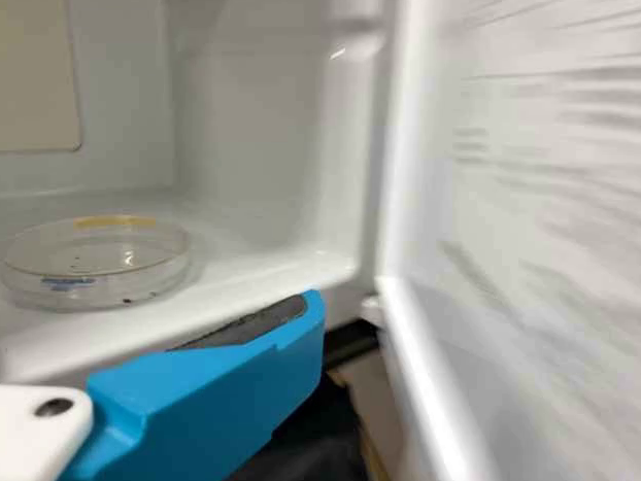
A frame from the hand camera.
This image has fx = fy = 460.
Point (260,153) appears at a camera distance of 37 cm.
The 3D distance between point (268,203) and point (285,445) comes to 18 cm.
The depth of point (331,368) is 31 cm.
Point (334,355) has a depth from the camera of 31 cm.
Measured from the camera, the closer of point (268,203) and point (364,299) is point (364,299).
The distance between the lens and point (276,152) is 36 cm.
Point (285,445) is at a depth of 33 cm.
